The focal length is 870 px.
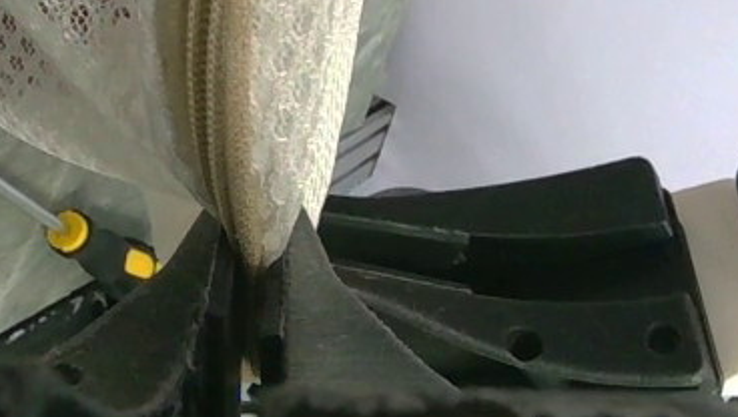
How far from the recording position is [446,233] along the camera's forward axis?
0.23m

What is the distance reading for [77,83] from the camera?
0.12 metres

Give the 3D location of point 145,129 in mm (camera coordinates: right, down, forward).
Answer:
(-30, -11, 115)

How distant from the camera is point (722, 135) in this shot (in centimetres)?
65.9

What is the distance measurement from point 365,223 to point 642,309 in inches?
2.78

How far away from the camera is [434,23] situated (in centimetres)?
72.3

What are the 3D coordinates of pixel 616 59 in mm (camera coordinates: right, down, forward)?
(189, -116, 672)

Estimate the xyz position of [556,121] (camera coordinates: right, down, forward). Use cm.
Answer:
(14.9, -7.2, 70.8)

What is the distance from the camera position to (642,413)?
0.04m

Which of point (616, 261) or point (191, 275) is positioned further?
point (616, 261)

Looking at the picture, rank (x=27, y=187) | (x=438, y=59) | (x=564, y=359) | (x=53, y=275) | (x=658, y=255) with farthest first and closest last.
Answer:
(x=438, y=59) → (x=53, y=275) → (x=27, y=187) → (x=658, y=255) → (x=564, y=359)

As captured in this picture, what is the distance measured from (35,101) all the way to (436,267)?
0.13 metres

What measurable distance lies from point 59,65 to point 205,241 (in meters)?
0.03

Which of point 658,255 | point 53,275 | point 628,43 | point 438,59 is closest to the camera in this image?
point 658,255

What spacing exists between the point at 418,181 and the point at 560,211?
544 millimetres

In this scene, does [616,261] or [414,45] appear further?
[414,45]

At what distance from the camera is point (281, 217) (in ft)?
0.40

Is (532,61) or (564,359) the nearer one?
(564,359)

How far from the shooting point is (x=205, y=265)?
0.355 feet

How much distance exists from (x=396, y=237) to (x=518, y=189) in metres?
0.04

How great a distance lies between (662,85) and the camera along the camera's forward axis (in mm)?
665

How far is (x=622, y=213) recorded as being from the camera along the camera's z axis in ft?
0.77
